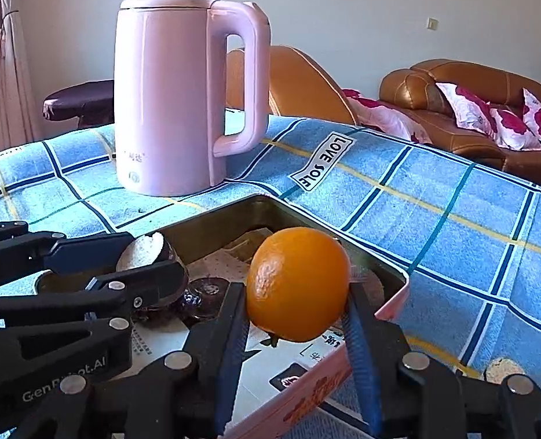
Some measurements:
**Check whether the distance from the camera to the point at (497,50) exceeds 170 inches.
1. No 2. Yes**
1

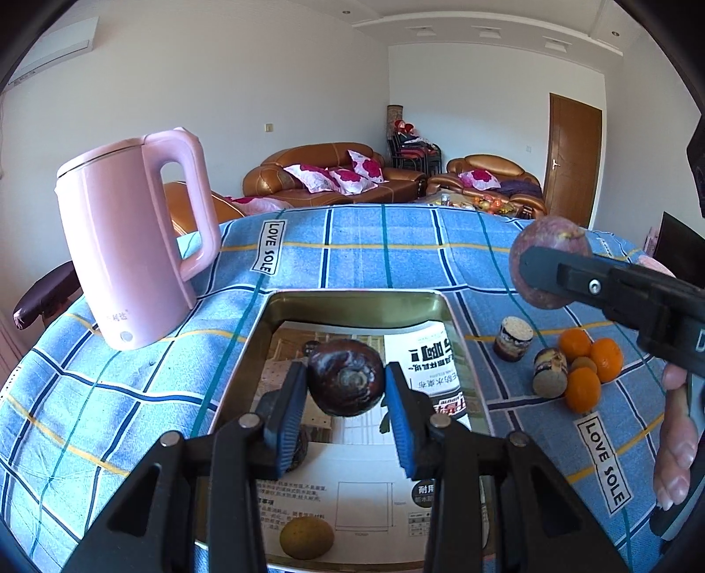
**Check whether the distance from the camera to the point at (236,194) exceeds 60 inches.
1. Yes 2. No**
1

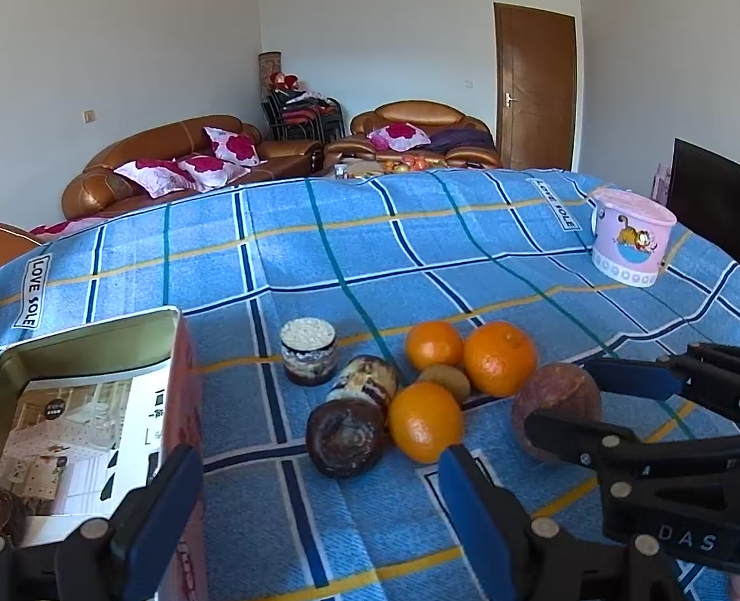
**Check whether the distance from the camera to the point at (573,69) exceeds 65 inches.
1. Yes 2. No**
1

